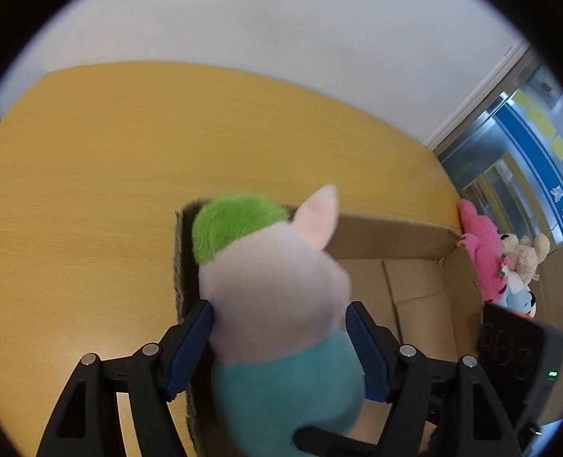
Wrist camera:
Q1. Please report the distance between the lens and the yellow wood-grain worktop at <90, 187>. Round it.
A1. About 19 centimetres.

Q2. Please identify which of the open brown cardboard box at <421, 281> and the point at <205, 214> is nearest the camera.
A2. The point at <205, 214> is in front.

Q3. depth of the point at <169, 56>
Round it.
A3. It's about 38 centimetres away.

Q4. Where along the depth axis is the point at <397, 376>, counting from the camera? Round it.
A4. Maybe 6 centimetres.

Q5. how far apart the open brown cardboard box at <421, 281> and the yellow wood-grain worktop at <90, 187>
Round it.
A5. Just about 49 centimetres.

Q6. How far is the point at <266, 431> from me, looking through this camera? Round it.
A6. Roughly 8 centimetres from the viewpoint.

